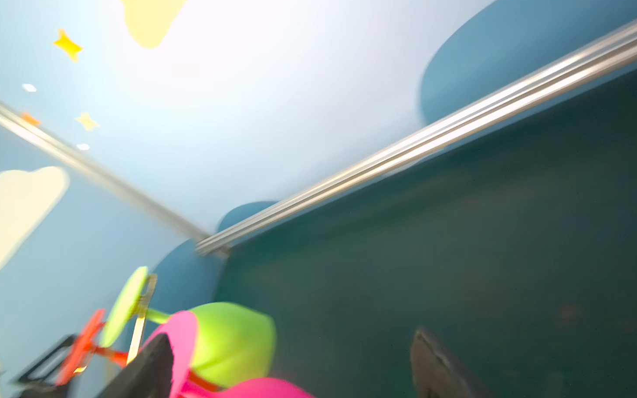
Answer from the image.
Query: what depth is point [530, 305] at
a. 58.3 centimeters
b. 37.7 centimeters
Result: b. 37.7 centimeters
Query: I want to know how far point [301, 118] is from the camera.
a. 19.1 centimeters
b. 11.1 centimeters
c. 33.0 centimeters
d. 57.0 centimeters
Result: d. 57.0 centimeters
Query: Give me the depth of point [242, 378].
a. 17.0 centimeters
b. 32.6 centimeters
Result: b. 32.6 centimeters
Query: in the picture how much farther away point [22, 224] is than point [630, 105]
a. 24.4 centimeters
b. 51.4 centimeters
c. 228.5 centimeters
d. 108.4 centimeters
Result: a. 24.4 centimeters
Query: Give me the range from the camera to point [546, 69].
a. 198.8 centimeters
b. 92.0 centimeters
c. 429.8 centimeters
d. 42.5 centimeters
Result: d. 42.5 centimeters
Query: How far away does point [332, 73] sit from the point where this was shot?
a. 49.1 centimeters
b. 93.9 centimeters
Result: a. 49.1 centimeters
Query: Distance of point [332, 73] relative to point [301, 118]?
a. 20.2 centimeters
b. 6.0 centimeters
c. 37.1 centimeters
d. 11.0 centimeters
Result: d. 11.0 centimeters
